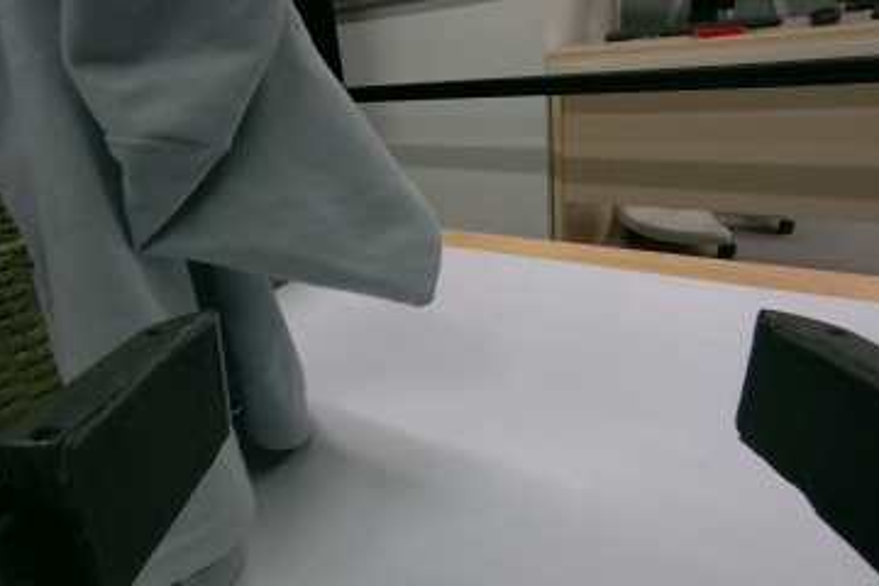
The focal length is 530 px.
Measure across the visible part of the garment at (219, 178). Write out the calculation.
Real span ≈ 13.7 cm
Edges: (30, 254), (366, 121)
Apparent span = √((366 - 30)² + (254 - 121)²) = 361 px
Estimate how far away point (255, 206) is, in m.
0.20
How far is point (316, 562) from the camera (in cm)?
24.2
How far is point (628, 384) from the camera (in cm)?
33.3
